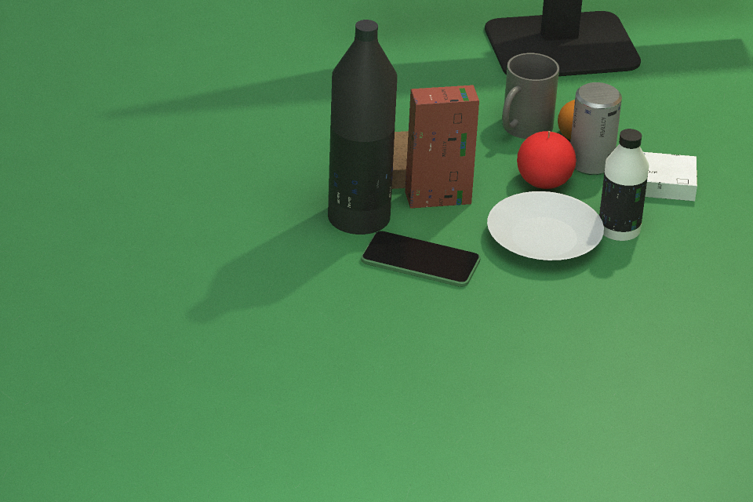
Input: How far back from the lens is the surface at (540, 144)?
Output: The camera is 10.6 ft from the surface at (540, 144).
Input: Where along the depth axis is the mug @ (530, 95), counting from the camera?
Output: Approximately 10.9 ft.
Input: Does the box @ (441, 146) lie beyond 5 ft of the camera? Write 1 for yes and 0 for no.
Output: 1
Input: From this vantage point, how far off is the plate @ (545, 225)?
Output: 10.4 ft, roughly.
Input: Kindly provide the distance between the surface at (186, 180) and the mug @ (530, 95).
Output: Somewhere around 1.7 ft.
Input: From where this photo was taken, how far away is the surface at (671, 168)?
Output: Roughly 10.7 ft.
